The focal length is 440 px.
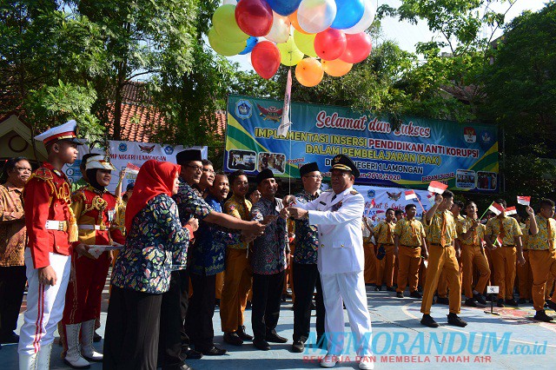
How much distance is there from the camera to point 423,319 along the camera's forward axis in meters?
6.01

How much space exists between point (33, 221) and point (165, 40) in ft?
26.0

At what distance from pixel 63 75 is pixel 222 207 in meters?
6.29

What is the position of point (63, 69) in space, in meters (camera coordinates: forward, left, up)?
(8.76, 4.28, 2.30)

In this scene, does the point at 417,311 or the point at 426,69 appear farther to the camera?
the point at 426,69

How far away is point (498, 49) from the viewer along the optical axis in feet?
48.2

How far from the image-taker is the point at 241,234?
3.86 m

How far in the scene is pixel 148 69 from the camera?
1016cm

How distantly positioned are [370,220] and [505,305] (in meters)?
3.84

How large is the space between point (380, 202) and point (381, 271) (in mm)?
2079

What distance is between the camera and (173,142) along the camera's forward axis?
36.4ft

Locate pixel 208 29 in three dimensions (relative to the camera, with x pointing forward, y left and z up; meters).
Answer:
(11.59, 1.85, 4.12)

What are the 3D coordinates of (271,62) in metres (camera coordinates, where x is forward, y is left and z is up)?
(5.54, 0.08, 1.54)

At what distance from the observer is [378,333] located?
5340 millimetres

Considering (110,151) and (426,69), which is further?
(426,69)

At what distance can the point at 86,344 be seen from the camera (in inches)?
161

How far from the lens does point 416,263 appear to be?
9.34 metres

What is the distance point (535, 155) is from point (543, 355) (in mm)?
11269

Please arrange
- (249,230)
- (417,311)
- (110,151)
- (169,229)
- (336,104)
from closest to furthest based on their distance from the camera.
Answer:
(169,229) → (249,230) → (417,311) → (110,151) → (336,104)

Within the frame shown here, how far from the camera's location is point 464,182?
13188mm

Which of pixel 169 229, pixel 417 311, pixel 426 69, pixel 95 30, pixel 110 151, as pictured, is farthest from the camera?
pixel 426 69

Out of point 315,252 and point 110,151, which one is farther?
point 110,151

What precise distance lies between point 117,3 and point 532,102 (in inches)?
429
